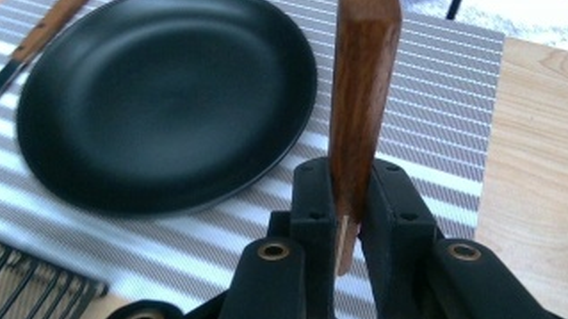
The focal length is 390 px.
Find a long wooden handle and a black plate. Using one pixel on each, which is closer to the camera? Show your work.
Long wooden handle: pixel (369, 15), depth ≈ 6.2 cm
Black plate: pixel (168, 98), depth ≈ 29.4 cm
Compare the depths: 6.2 < 29.4
Closer: long wooden handle
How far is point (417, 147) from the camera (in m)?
0.279
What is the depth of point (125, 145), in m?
0.275
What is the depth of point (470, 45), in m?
0.324
